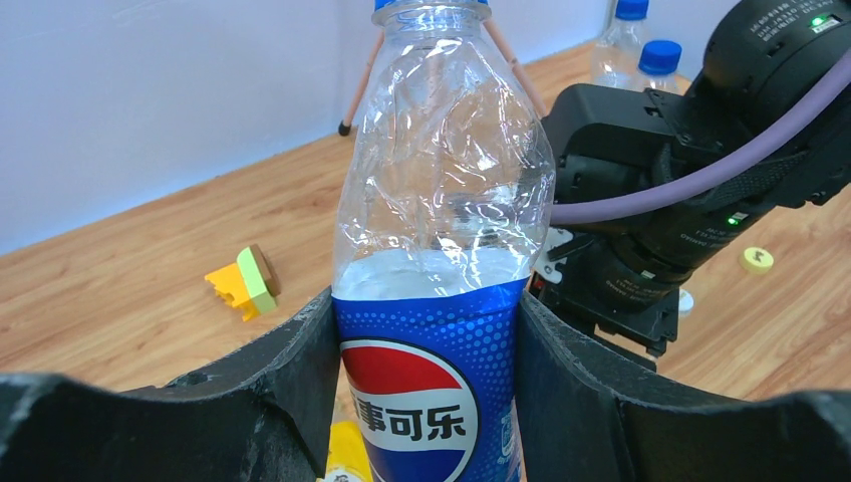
What horizontal direction, left or right, takes the loose-looking blue cap at (663,50) to the yellow-green block at (261,296) in this picture? Left
With the gripper camera view in mind, would the loose-looking blue cap at (663,50) be narrower than 1.7 centimetres? No
To head to the yellow-green block at (261,296), should the loose-looking blue cap at (663,50) move down or up in the image? Down
